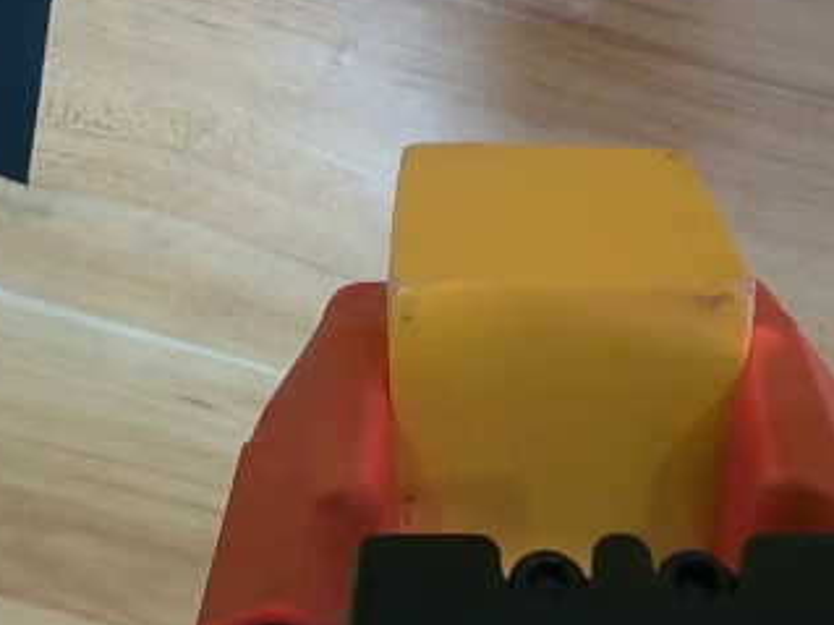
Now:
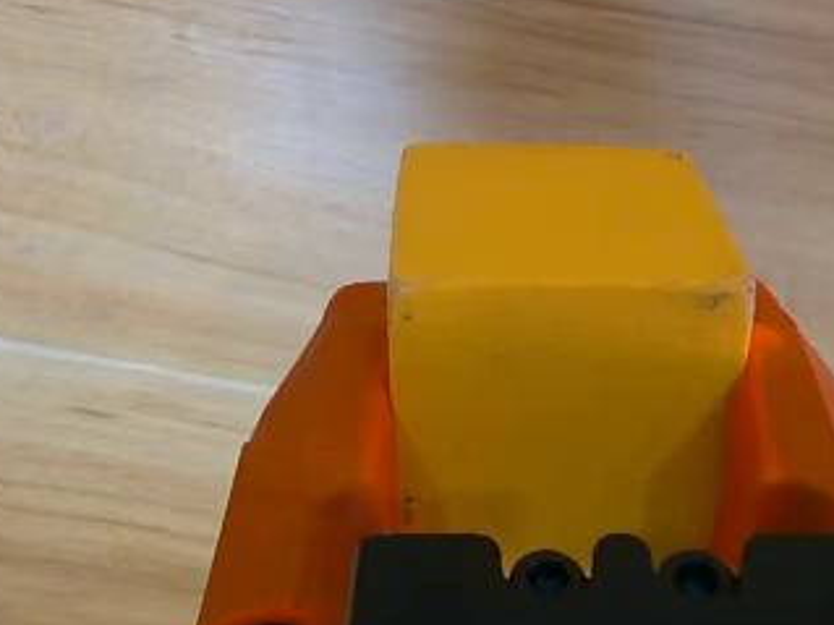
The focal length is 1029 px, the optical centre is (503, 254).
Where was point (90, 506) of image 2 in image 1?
[184, 490]
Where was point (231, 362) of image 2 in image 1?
hidden
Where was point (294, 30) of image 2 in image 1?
[440, 65]
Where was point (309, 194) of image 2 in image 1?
hidden
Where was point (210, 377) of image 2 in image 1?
hidden
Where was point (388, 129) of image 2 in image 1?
hidden
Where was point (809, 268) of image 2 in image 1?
out of view
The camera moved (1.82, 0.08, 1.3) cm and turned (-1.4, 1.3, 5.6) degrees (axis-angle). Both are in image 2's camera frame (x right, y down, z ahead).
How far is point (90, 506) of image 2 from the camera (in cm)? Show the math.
Same point in image 1: (184, 490)
Lens distortion: small
Corrected for the turn = (184, 490) rotated by (1.4, -1.3, -5.6) degrees = (184, 496)
Shift in x = 184 - 90 = 94 px
Pixels from centre = 184 - 503 = -319 px
Depth = (focal length * move right - pixels from centre * move ahead) / shift = (1029 * 1.82 - (-319) * 1.3) / 94 = (1872.78 - (-414.7)) / 94 = 2287.48 / 94 = 24.3 cm
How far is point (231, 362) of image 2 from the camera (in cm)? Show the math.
Same point in image 1: hidden, so can't triangulate
Depth ~ 22.5 cm
